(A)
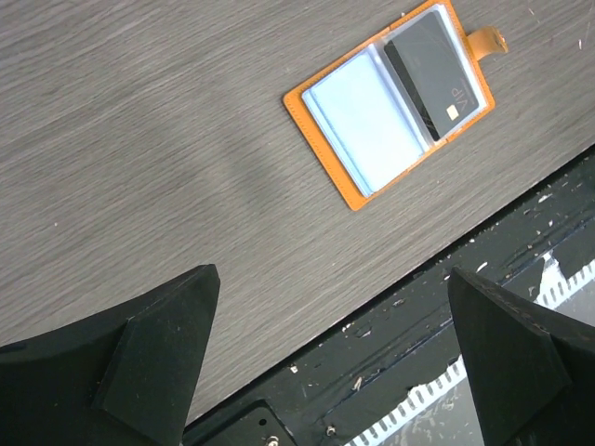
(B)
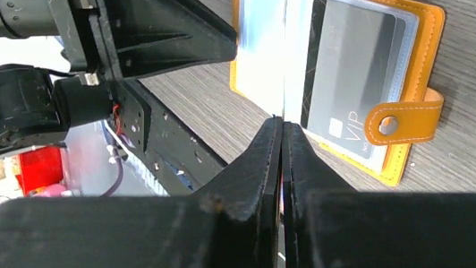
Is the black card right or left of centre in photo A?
right
